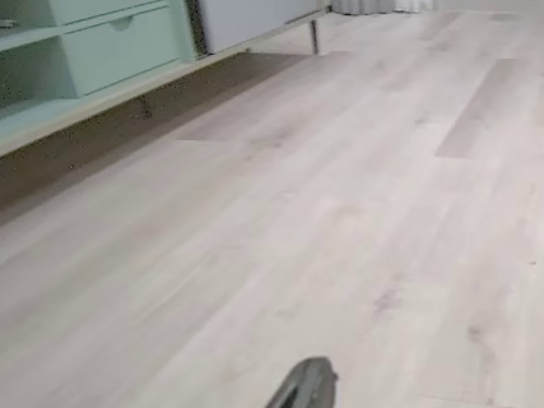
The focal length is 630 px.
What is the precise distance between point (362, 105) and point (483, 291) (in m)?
1.252

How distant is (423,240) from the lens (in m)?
1.244

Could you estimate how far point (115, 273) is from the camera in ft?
4.243

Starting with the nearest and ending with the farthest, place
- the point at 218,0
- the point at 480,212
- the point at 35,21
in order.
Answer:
the point at 480,212 → the point at 35,21 → the point at 218,0

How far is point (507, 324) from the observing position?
941 millimetres

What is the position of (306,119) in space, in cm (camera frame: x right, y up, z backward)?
(11.4, 26.4, -210.4)

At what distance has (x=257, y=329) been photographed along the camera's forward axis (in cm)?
104.1

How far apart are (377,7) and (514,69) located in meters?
1.713

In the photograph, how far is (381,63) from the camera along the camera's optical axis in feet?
9.140

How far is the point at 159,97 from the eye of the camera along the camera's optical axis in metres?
2.506

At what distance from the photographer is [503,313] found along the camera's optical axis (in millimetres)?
970

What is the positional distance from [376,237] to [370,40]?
7.142ft

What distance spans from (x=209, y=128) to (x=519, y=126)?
0.947 metres

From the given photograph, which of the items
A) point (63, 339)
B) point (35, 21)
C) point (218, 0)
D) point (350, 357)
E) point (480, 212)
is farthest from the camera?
point (218, 0)

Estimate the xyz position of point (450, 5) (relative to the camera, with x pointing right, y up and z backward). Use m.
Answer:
(1.122, 1.267, -4.059)

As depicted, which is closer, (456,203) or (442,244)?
(442,244)

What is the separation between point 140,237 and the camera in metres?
1.424

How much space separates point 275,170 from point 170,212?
0.997 feet

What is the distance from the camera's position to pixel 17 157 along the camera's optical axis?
204.3cm

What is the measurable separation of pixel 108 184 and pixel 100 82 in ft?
0.809

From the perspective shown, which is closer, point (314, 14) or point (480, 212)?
point (480, 212)

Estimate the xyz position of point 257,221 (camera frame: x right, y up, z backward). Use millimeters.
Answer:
(-25, -40, -1426)
